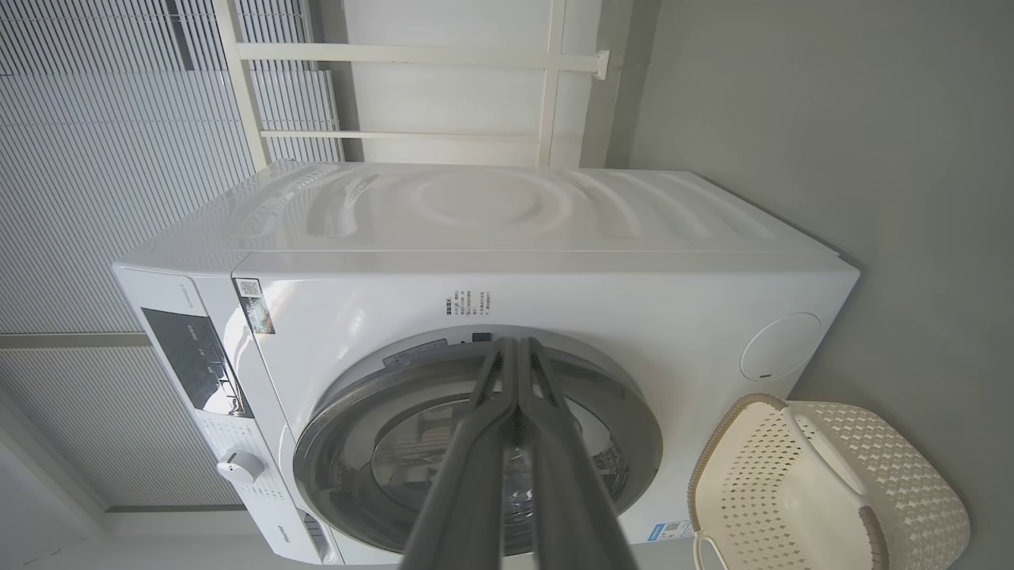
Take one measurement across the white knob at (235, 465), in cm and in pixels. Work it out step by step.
Actual span ≈ 5.4 cm
Edges: (221, 458), (257, 476)
Span in the image = √((257 - 221)² + (476 - 458)²) = 40 px
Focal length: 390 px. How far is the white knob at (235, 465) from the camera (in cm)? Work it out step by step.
Depth = focal length × actual span / span in the image = 390 × 5.4 / 40 = 52.6 cm
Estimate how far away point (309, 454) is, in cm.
45.4
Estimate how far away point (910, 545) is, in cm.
30.9
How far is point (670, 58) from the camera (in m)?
0.91
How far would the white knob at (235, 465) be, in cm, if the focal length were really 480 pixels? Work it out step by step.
Depth = focal length × actual span / span in the image = 480 × 5.4 / 40 = 64.8 cm
